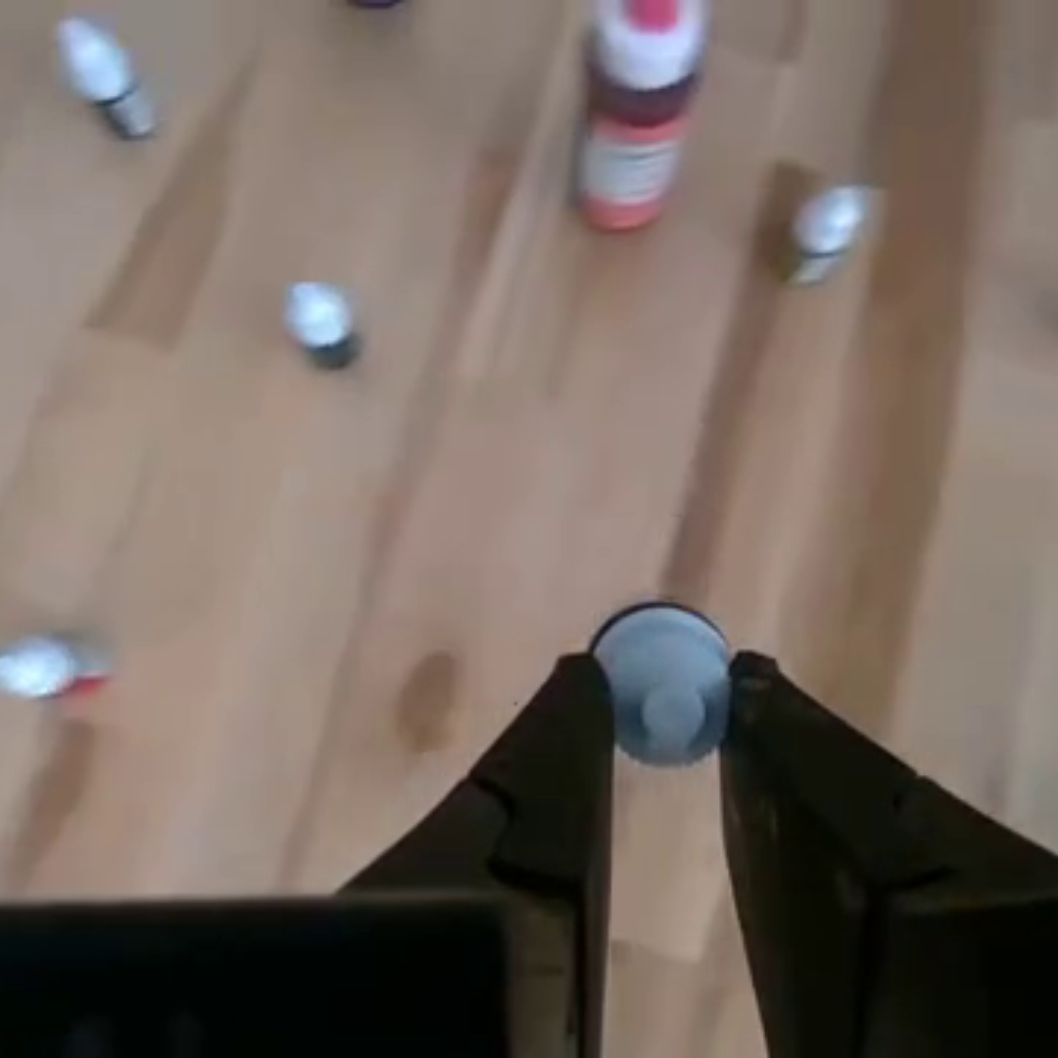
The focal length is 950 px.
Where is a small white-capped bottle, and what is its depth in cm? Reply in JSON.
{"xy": [656, 686], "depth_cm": 10.1}
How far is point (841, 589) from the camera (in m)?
0.329
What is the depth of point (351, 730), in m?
0.313
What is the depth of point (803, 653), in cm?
32.5
